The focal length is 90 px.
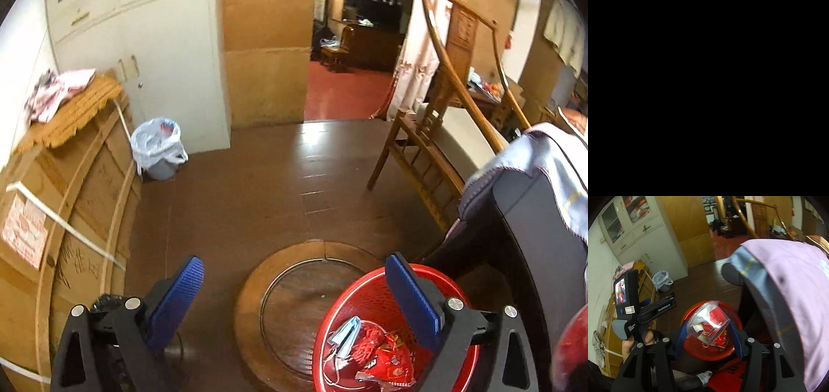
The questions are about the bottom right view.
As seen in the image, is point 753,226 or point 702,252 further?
point 702,252

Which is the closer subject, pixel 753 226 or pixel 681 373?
pixel 681 373

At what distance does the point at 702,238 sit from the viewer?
1277 millimetres

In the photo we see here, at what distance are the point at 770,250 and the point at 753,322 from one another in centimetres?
76.6

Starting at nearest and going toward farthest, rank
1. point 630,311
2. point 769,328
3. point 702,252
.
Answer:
1. point 630,311
2. point 769,328
3. point 702,252

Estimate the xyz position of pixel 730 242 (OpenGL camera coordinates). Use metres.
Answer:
(0.602, 1.586, -2.201)

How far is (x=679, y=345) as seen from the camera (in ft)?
0.253

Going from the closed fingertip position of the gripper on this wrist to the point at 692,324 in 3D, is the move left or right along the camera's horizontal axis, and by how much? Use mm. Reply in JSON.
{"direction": "left", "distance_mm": 21}

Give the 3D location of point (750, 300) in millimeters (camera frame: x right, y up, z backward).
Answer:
(167, -8, -351)

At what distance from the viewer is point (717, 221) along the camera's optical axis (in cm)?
261.9

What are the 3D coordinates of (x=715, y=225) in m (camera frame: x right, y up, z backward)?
(0.229, 2.854, -2.776)

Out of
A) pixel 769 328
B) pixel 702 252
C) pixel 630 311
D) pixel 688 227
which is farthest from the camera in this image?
pixel 702 252

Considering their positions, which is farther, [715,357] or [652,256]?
[652,256]

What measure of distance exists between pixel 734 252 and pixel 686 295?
1.023 metres

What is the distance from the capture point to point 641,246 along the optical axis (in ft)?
2.520

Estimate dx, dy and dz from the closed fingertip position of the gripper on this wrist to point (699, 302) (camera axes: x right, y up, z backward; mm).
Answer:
(-121, -4, -940)

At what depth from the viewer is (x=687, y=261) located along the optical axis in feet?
5.036

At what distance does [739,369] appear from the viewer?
239 millimetres

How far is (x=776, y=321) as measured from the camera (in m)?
0.128

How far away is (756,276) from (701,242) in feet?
4.887

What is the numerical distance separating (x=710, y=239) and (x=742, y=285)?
134.9 centimetres

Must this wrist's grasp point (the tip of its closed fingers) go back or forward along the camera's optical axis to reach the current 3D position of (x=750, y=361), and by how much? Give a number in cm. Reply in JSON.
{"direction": "back", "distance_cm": 8.0}

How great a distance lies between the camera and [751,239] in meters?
0.531

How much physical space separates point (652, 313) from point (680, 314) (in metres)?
0.900

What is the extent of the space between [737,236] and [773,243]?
9.786ft

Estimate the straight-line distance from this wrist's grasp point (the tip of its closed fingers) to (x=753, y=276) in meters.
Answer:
0.113

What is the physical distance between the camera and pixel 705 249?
144.2cm
